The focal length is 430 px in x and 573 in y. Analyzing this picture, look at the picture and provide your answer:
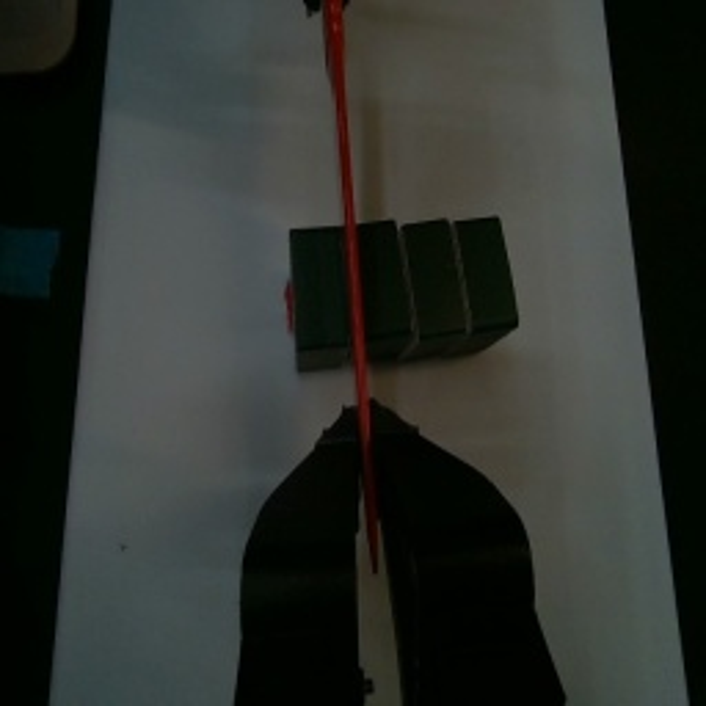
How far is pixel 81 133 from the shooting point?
18.6 centimetres

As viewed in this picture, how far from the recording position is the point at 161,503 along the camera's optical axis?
0.160 metres

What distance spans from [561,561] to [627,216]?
5.01 inches

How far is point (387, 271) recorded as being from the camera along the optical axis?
15.0cm

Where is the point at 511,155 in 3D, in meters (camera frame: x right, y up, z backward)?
(0.076, 0.072, -0.205)

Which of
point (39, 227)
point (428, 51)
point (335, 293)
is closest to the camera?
point (335, 293)

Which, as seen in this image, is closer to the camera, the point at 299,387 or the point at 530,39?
the point at 299,387

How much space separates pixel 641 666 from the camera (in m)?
0.165

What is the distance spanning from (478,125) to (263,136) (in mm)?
103

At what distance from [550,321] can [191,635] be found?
175 mm

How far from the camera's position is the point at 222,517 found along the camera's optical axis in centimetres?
16.1

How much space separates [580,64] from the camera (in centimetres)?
21.9

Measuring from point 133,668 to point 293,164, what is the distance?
6.39 inches

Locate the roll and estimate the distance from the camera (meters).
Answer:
(417, 288), 0.152 meters

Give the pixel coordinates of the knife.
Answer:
[351, 222]

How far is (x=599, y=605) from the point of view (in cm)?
16.8

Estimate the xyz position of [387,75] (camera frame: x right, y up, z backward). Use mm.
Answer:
(16, 102, -207)

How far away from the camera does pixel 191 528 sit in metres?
0.159

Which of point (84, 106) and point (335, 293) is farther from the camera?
point (84, 106)
